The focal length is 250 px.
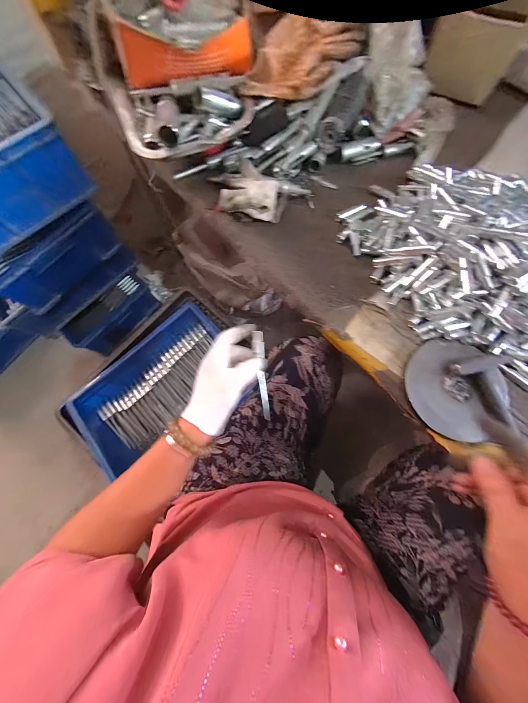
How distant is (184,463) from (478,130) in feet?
2.38

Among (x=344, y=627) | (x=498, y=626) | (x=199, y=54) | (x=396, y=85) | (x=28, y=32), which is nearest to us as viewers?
(x=344, y=627)

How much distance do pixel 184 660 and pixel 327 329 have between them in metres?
0.32

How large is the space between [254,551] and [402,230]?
433 millimetres

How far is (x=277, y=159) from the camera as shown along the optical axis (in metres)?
0.38

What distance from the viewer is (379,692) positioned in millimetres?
184

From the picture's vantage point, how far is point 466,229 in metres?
0.34

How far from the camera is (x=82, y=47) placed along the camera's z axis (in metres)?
0.39

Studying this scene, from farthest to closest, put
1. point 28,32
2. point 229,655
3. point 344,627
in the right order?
point 28,32 > point 344,627 > point 229,655

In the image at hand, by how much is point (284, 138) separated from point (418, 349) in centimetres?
37.1

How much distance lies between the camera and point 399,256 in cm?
35.3

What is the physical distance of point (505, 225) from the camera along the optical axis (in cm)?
32.3

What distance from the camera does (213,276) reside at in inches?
33.63

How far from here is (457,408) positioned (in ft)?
1.02

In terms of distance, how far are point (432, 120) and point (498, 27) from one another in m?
0.12

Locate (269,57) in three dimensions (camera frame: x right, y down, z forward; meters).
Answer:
(0.007, -0.389, 0.335)

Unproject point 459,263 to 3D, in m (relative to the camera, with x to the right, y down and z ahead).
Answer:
(0.251, -0.112, 0.326)

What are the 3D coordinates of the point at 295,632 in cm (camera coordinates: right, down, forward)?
(2.5, 22.1, 20.0)

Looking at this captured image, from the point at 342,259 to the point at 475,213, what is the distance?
0.18 m

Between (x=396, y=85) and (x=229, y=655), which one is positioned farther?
(x=396, y=85)

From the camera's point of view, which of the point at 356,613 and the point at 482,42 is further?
the point at 482,42

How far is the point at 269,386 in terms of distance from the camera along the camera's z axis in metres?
0.44
